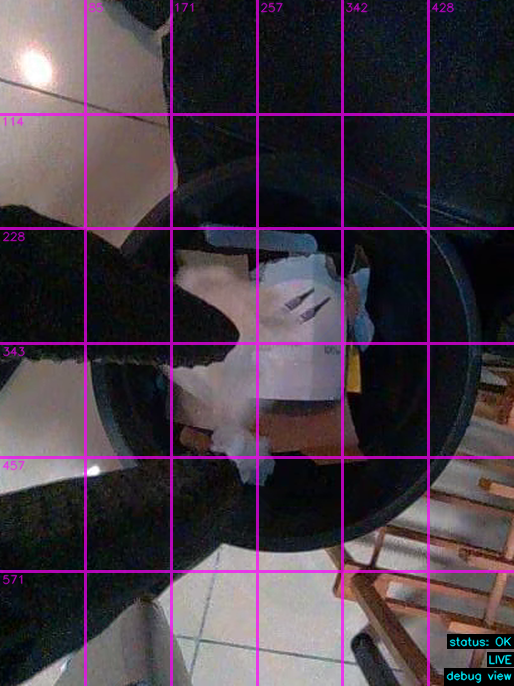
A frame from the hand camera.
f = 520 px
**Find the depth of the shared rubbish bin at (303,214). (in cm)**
39.4

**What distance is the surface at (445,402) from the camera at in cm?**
34.9

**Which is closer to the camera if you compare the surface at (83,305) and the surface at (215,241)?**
surface at (83,305)

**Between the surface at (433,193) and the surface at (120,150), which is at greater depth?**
surface at (120,150)

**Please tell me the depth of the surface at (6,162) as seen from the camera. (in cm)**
54.8

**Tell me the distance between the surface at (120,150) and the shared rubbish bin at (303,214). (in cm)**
27.2

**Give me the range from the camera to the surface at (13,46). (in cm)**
54.5

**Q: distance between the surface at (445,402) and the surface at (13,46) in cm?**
55.1

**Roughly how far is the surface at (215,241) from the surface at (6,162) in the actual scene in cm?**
29.8

